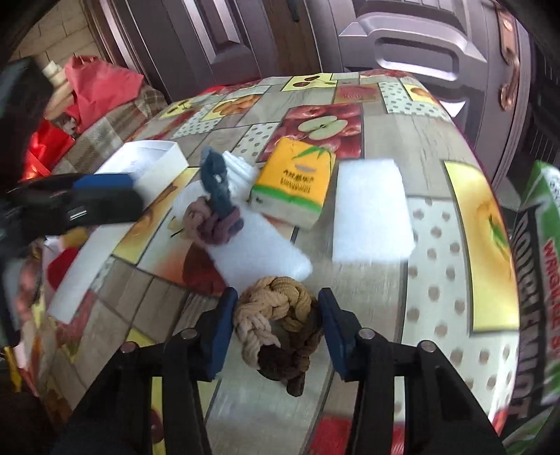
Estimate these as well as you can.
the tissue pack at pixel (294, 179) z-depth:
16 cm
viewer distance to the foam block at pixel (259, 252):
14 cm
